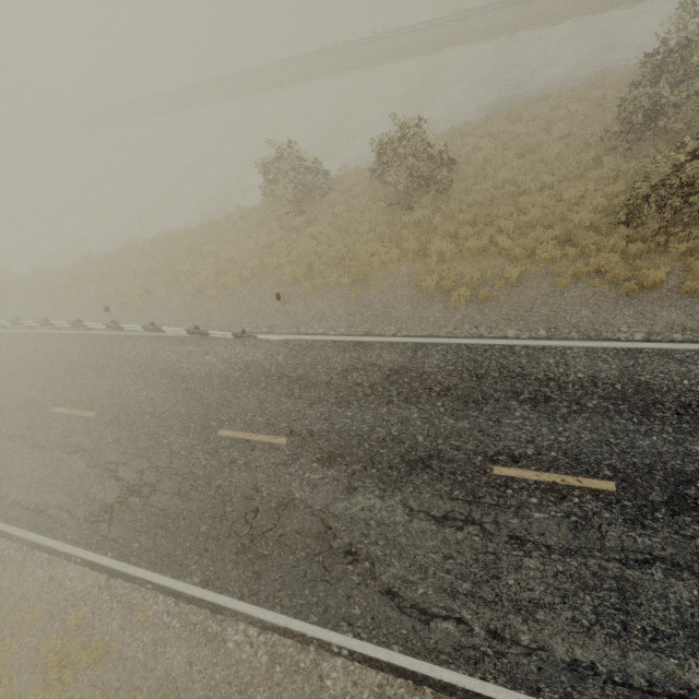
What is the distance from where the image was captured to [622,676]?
5.50m

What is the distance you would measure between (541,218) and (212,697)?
15.7m

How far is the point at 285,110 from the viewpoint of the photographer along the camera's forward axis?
92.5ft

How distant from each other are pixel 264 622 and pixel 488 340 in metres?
8.57

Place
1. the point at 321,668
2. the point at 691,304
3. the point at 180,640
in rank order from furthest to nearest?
1. the point at 691,304
2. the point at 180,640
3. the point at 321,668

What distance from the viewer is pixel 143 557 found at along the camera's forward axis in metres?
8.63

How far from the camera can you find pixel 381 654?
6426mm

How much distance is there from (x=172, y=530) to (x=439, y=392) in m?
7.66

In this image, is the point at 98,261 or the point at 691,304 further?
the point at 98,261

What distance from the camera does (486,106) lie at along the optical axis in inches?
754

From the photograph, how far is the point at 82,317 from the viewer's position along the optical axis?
1642 centimetres

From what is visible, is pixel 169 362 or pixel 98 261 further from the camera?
pixel 98 261

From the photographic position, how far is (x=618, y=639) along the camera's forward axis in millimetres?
5727

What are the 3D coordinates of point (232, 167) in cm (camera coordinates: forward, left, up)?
(2388, 802, 1242)

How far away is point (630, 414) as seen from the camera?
25.1ft

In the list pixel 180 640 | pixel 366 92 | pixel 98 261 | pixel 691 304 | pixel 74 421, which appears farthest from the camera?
pixel 366 92

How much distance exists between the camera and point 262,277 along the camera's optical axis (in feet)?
48.1

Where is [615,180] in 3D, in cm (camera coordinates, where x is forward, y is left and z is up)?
(1288, -980, 622)

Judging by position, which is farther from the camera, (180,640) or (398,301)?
(398,301)

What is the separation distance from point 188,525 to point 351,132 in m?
22.9

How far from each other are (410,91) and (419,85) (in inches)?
32.7

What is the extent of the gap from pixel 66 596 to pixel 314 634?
6678 mm
